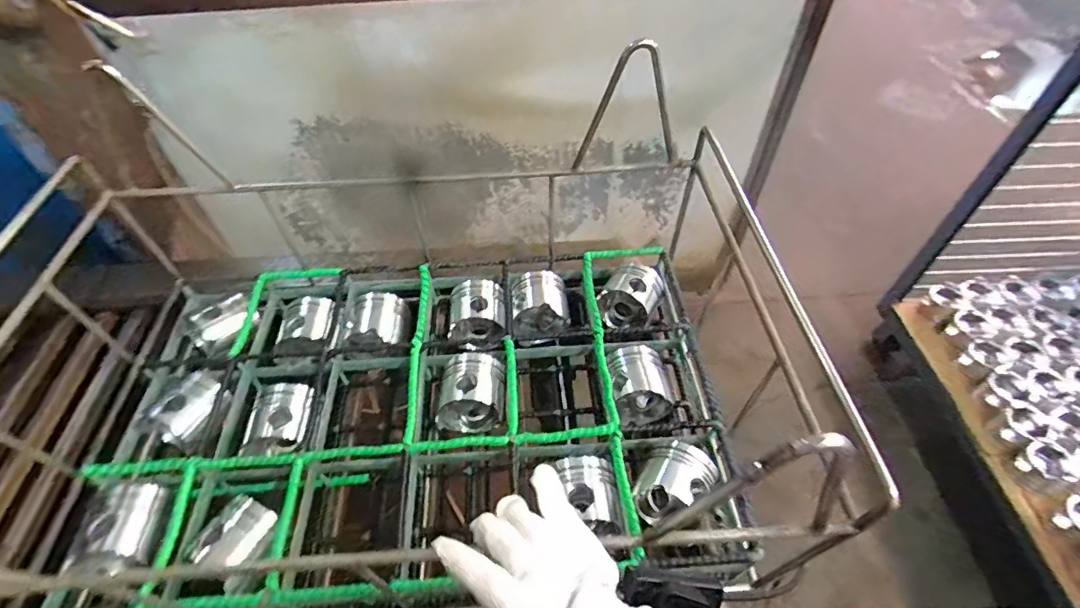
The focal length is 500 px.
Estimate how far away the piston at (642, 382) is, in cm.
73.0
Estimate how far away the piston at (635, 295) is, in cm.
82.0
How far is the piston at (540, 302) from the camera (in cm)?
82.5
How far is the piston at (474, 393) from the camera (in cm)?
71.8
